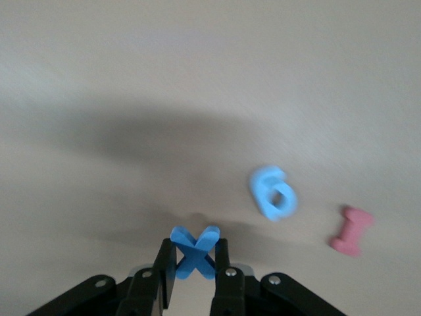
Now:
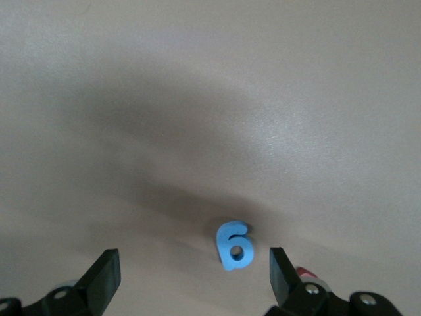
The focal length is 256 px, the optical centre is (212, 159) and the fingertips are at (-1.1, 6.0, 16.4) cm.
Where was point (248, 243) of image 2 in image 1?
[289, 188]
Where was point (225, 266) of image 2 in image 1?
[269, 217]
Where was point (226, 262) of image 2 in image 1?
[269, 211]
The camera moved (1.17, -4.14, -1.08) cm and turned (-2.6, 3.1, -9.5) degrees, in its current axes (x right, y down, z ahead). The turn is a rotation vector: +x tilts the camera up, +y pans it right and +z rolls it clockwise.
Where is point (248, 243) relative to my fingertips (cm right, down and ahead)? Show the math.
In image 1: (289, 188)
Lens distortion: small
Corrected for the turn = (289, 188) rotated by (2.6, -3.1, 9.5) degrees = (269, 187)
Parallax in y = 187 - 243 = -56 px
Pixels from centre = 187 - 159 = 28 px
Depth = (focal length × move down - pixels from centre × move ahead) / parallax = (256 × (-4.14) - 28 × (-1.08)) / (-56) = (-1059.84 - (-30.24)) / (-56) = -1029.6 / (-56) = 18.4 cm
Right of the camera = (x - centre x) × depth / focal length = (248 - 212) × 18.4 / 256 = 2.6 cm
Down from the camera = (y - centre y) × depth / focal length = (243 - 159) × 18.4 / 256 = 6.0 cm
Offset = (right, down, depth) - fingertips = (2.6, 6.0, 18.4) - (-1.1, 6.0, 16.4) = (3.7, 0.0, 2.0) cm
Is that point where the fingertips would close? no
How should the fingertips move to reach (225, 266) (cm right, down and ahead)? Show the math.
In image 1: (269, 217)
Lens distortion: small
Corrected for the turn = (269, 217) rotated by (2.6, -3.1, 9.5) degrees = (245, 212)
Parallax in y = 212 - 266 = -54 px
Pixels from centre = 212 - 159 = 53 px
Depth = (focal length × move down - pixels from centre × move ahead) / parallax = (256 × (-4.14) - 53 × (-1.08)) / (-54) = (-1059.84 - (-57.24)) / (-54) = -1002.6 / (-54) = 18.6 cm
Right of the camera ≈ 1.0 cm
Down from the camera ≈ 7.9 cm
Offset = (right, down, depth) - fingertips = (1.0, 7.9, 18.6) - (-1.1, 6.0, 16.4) = (2.1, 1.9, 2.2) cm
Is that point where the fingertips would close? no
